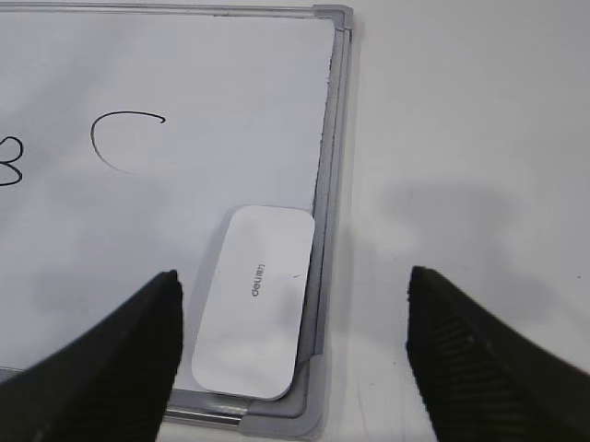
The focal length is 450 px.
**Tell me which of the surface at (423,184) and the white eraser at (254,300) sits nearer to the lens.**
The white eraser at (254,300)

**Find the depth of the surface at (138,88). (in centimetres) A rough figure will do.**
46 centimetres

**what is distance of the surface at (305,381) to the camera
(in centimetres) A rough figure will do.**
28 centimetres

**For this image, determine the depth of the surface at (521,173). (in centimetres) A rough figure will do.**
38 centimetres

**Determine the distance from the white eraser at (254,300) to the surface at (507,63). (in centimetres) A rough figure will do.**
36 centimetres

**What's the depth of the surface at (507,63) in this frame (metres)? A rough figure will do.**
0.46 metres

